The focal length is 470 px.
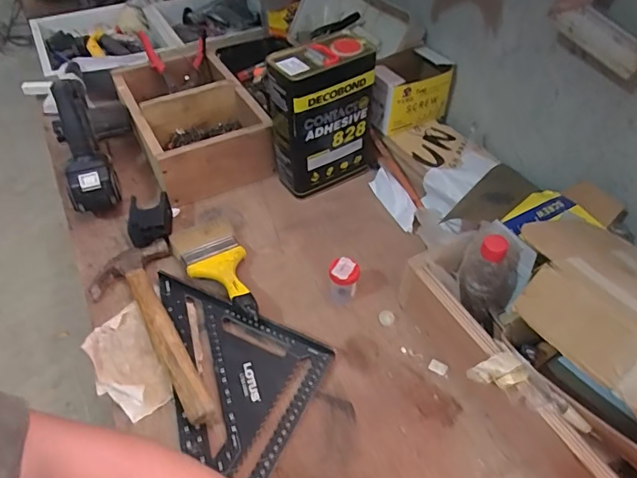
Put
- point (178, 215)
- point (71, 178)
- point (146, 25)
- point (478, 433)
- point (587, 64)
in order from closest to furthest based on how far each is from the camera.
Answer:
point (478, 433)
point (587, 64)
point (71, 178)
point (178, 215)
point (146, 25)

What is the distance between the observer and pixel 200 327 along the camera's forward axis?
27.48 inches

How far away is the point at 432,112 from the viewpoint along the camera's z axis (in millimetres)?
910

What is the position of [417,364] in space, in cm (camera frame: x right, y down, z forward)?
(13.5, 17.1, 64.1)

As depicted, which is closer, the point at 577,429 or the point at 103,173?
the point at 577,429

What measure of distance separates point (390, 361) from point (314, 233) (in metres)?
0.274

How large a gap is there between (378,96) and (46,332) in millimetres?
1573

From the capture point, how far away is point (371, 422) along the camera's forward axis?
59.4 cm

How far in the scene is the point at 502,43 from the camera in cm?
76.7

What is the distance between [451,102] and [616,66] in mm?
355

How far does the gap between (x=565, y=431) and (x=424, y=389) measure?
176 mm

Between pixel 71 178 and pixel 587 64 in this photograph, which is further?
pixel 71 178

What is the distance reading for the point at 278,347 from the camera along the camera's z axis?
25.93 inches

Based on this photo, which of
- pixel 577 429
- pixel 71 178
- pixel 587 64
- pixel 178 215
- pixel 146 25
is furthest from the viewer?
pixel 146 25

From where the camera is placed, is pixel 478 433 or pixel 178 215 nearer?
pixel 478 433

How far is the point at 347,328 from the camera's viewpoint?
0.692 meters

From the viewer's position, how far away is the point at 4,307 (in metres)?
1.841

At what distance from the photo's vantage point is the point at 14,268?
195.3cm

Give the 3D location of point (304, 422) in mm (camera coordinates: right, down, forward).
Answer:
(-18, 229, 588)

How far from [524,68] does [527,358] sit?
1.529 feet

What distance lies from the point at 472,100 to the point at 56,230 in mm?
1887

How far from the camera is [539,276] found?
517 mm

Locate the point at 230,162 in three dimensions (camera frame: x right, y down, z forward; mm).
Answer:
(-158, -137, 847)
